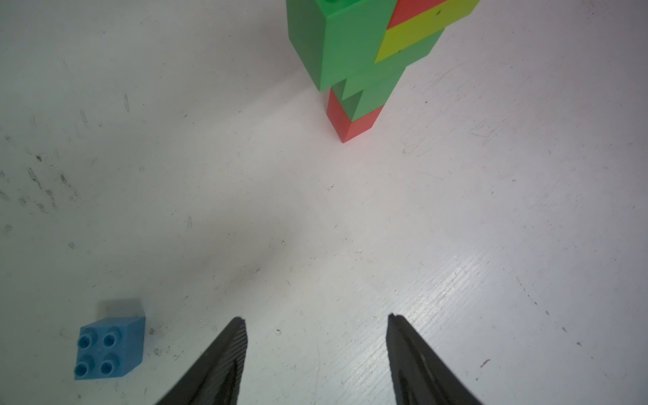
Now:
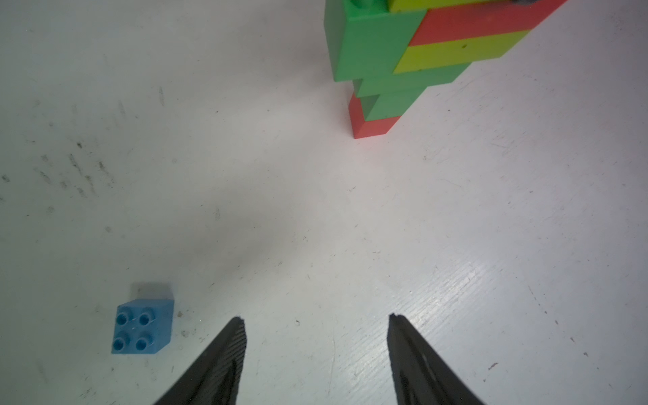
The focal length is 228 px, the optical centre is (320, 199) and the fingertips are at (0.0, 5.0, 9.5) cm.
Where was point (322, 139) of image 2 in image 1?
[298, 139]
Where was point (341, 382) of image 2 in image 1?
[327, 392]
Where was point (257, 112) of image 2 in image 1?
[228, 115]
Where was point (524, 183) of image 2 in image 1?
[507, 172]
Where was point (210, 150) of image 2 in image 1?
[180, 156]
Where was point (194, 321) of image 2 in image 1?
[167, 337]
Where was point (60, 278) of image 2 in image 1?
[19, 301]
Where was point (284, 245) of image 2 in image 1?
[261, 251]
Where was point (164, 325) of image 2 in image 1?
[134, 344]
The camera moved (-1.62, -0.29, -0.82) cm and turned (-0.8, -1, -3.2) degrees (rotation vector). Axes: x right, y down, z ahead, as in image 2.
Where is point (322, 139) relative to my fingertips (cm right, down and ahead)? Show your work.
In image 1: (298, 139)
Lens distortion: small
With the camera's turn undone = (298, 139) rotated by (0.8, 1, 3.2) degrees = (305, 135)
Parallax in x = 305 - 322 = -17 px
Pixels from centre = 305 - 320 = -15 px
Depth = (focal length × move right - pixels from centre × move ahead) / parallax = (228 × (-1.62) - (-15) × (-0.82)) / (-17) = (-369.36 - 12.3) / (-17) = -381.66 / (-17) = 22.5 cm
Right of the camera ≈ 0.2 cm
Down from the camera ≈ -5.5 cm
From the fingertips = (right, down, depth) - fingertips = (0.2, -5.5, 22.5) - (0.0, 5.0, 9.5) = (0.2, -10.5, 13.0) cm
Would closing now pinch that exact spot? no
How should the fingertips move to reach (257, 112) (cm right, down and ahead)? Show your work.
In image 1: (228, 115)
Lens distortion: small
With the camera's turn undone = (228, 115) rotated by (0.8, 1, 3.2) degrees = (237, 107)
Parallax in x = 237 - 257 = -20 px
Pixels from centre = 237 - 320 = -83 px
Depth = (focal length × move right - pixels from centre × move ahead) / parallax = (228 × (-1.62) - (-83) × (-0.82)) / (-20) = (-369.36 - 68.06) / (-20) = -437.42 / (-20) = 21.9 cm
Right of the camera ≈ -6.1 cm
Down from the camera ≈ -7.8 cm
From the fingertips = (right, down, depth) - fingertips = (-6.1, -7.8, 21.9) - (0.0, 5.0, 9.5) = (-6.1, -12.8, 12.4) cm
Would closing now pinch that exact spot? no
